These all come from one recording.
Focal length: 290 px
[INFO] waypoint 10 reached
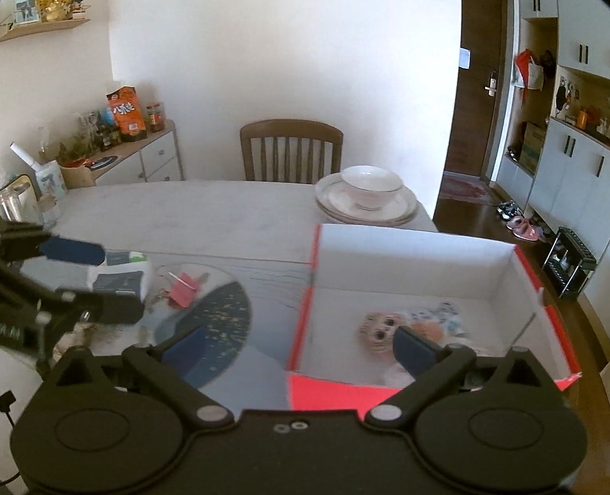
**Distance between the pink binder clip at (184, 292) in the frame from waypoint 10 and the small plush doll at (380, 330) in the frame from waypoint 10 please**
0.27 metres

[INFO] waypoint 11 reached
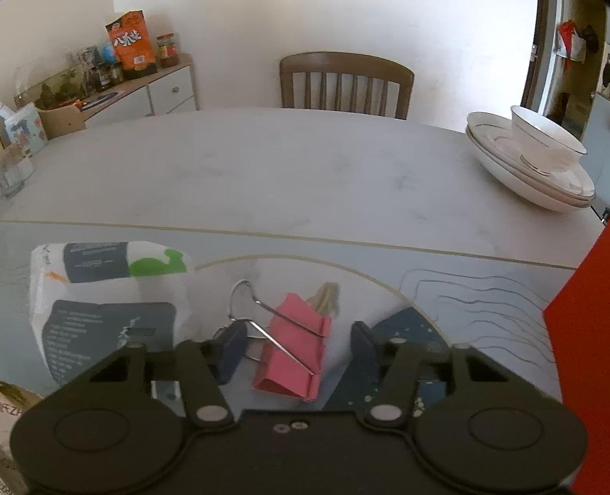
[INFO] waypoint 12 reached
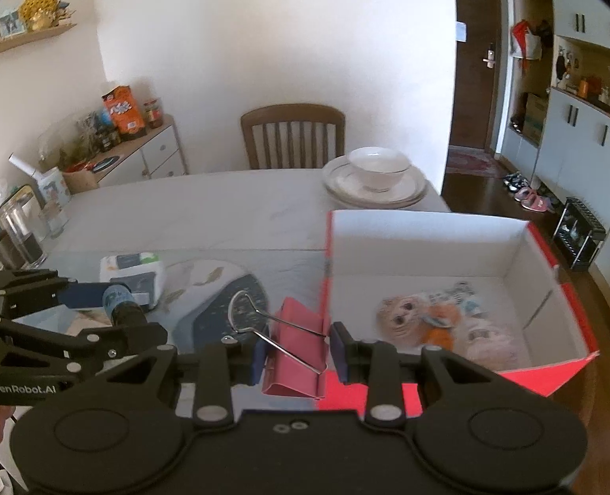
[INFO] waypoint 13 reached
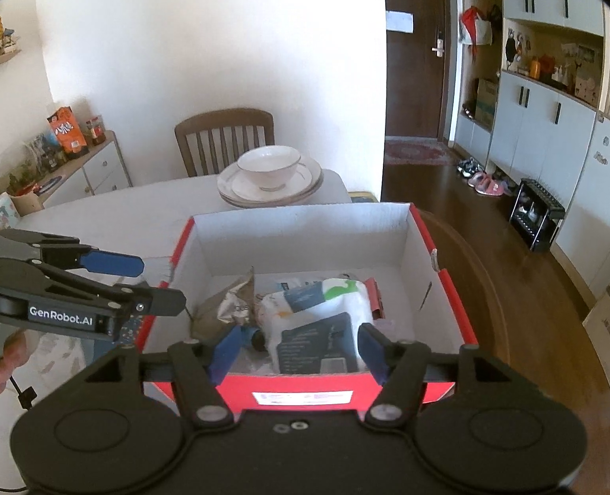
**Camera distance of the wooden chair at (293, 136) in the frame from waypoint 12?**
1.24 metres

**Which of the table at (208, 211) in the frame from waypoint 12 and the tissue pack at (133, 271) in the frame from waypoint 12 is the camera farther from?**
the table

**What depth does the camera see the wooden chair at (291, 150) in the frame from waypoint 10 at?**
1.26 metres

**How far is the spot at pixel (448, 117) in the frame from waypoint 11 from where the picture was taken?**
0.96 metres

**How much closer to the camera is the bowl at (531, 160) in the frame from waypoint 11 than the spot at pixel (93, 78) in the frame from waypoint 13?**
0.69 metres

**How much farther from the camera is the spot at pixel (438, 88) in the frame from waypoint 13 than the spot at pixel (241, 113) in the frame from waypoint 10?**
1.24 metres

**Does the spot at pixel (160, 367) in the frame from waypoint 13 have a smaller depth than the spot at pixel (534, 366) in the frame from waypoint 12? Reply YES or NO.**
YES

